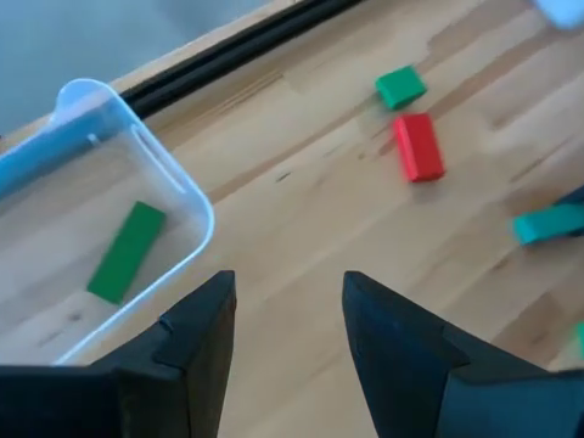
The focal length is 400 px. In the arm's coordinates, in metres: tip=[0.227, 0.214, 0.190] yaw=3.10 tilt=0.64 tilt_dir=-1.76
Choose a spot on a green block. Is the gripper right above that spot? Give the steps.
Green block: at (108, 284)
Spot straight below the gripper: (245, 320)
Gap right in the picture ≈ -0.102 m
Gap up in the picture ≈ 0.026 m
Picture right, in the arm's axes = (cos(yaw), sin(yaw)) = (cos(3.10), sin(3.10)) = (-0.999, 0.042)
Picture up, in the arm's axes = (-sin(yaw), cos(yaw)) = (-0.042, -0.999)
Move = gap right × picture right + gap up × picture up = -0.102 × (-0.999, 0.042) + 0.026 × (-0.042, -0.999) = (0.101, -0.030) m
Target = tip + move = (0.227, 0.214) + (0.101, -0.030) = (0.328, 0.184) m
Length of the move = √(0.101² + (-0.030)²) = 0.105 m
Lined up (within 0.02 m)? 0.105 ≥ 0.02, so no
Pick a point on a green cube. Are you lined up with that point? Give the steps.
Green cube: at (552, 223)
Spot straight below the gripper: (245, 320)
Gap right in the picture ≈ 0.267 m
Gap up in the picture ≈ 0.081 m
Picture right, in the arm's axes = (cos(yaw), sin(yaw)) = (cos(3.10), sin(3.10)) = (-0.999, 0.042)
Picture up, in the arm's axes = (-sin(yaw), cos(yaw)) = (-0.042, -0.999)
Move = gap right × picture right + gap up × picture up = 0.267 × (-0.999, 0.042) + 0.081 × (-0.042, -0.999) = (-0.270, -0.070) m
Target = tip + move = (0.227, 0.214) + (-0.270, -0.070) = (-0.043, 0.144) m
Length of the move = √((-0.270)² + (-0.070)²) = 0.279 m
Lined up (within 0.02 m)? 0.279 ≥ 0.02, so no
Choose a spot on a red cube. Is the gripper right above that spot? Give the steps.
Red cube: at (415, 133)
Spot straight below the gripper: (245, 320)
Gap right in the picture ≈ 0.149 m
Gap up in the picture ≈ 0.161 m
Picture right, in the arm's axes = (cos(yaw), sin(yaw)) = (cos(3.10), sin(3.10)) = (-0.999, 0.042)
Picture up, in the arm's axes = (-sin(yaw), cos(yaw)) = (-0.042, -0.999)
Move = gap right × picture right + gap up × picture up = 0.149 × (-0.999, 0.042) + 0.161 × (-0.042, -0.999) = (-0.156, -0.155) m
Target = tip + move = (0.227, 0.214) + (-0.156, -0.155) = (0.071, 0.059) m
Length of the move = √((-0.156)² + (-0.155)²) = 0.220 m
Lined up (within 0.02 m)? 0.220 ≥ 0.02, so no
